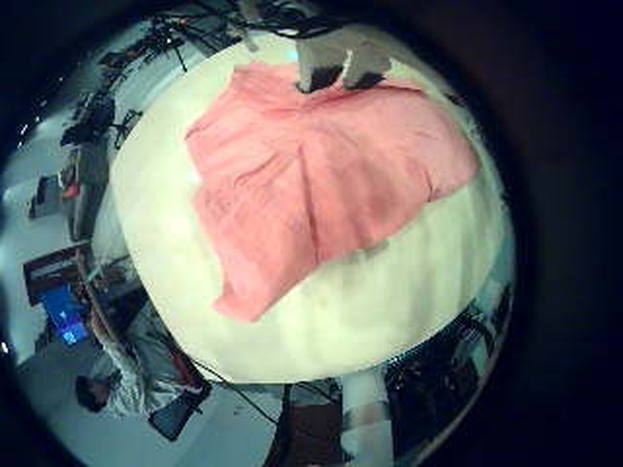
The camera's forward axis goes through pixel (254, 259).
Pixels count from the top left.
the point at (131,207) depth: 0.29 m
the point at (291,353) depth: 0.23 m
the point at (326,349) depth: 0.21 m
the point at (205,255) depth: 0.24 m
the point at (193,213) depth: 0.23 m
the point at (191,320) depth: 0.30 m
